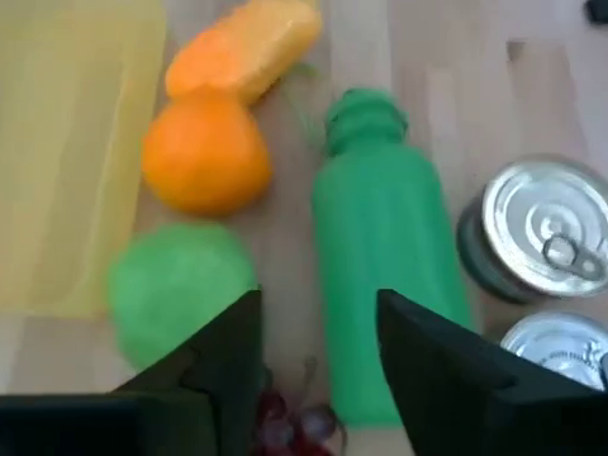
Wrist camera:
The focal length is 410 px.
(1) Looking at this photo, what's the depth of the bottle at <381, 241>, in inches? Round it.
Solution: 8
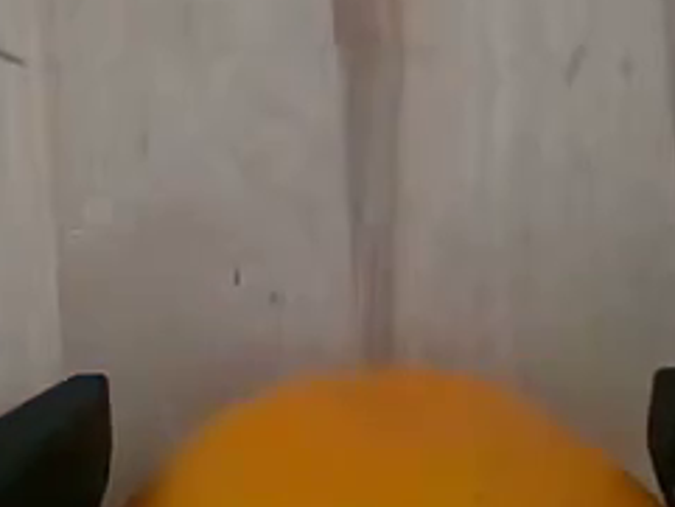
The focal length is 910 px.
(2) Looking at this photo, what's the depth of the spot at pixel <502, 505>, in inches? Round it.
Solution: 3
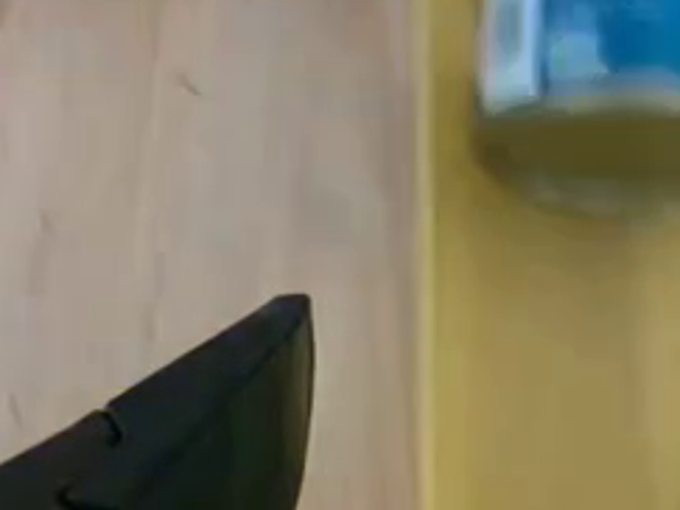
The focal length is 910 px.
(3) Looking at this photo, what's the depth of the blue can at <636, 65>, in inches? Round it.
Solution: 7
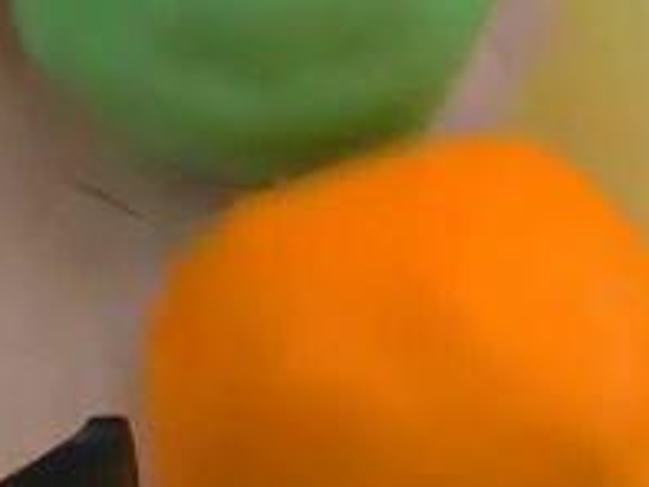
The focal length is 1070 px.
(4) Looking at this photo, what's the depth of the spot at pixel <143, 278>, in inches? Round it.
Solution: 7
